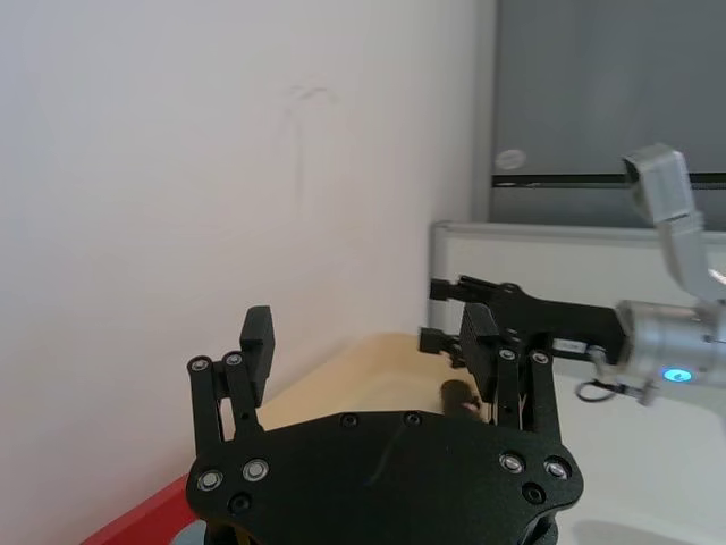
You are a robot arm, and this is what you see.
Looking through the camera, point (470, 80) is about 39.4 inches away.
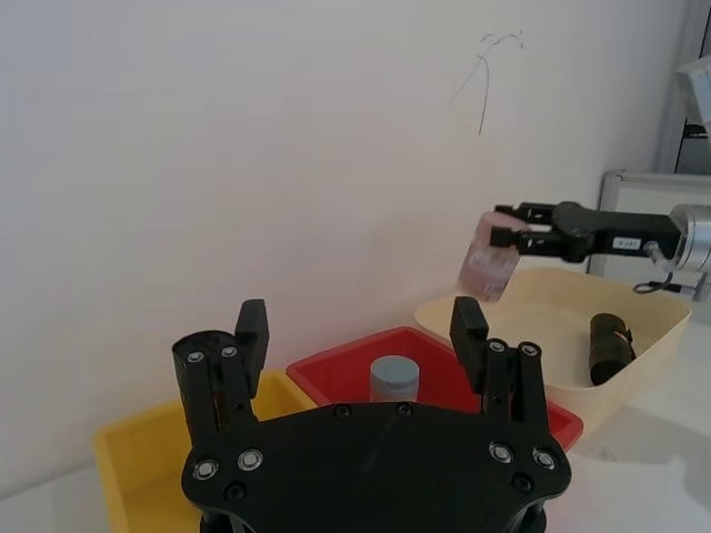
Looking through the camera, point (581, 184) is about 30.9 inches away.
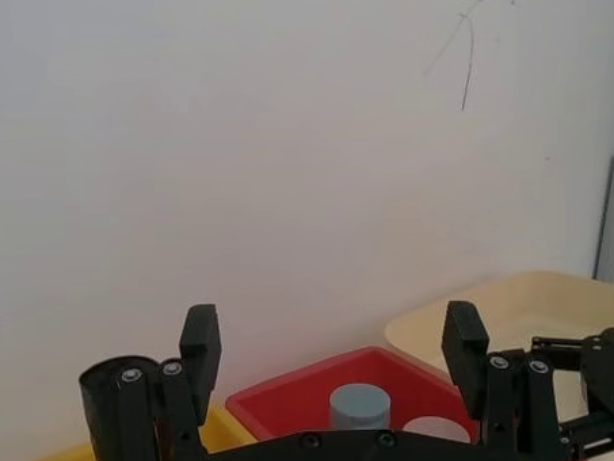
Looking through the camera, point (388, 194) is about 22.1 inches away.
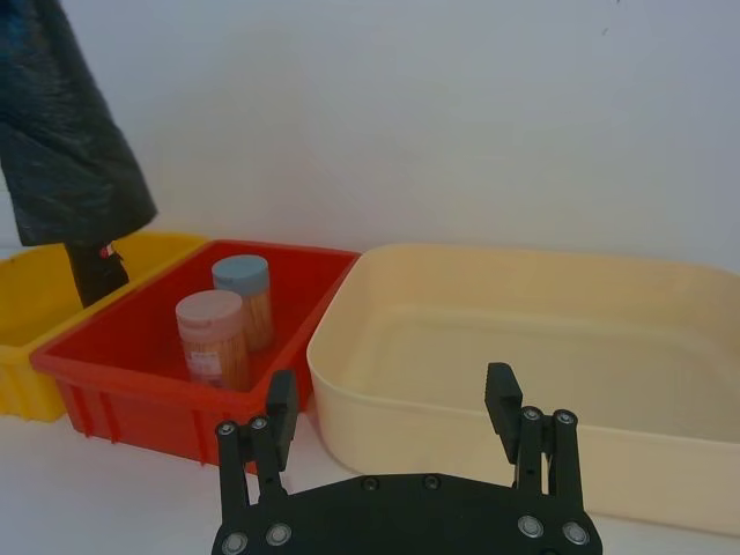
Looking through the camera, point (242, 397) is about 10.6 inches away.
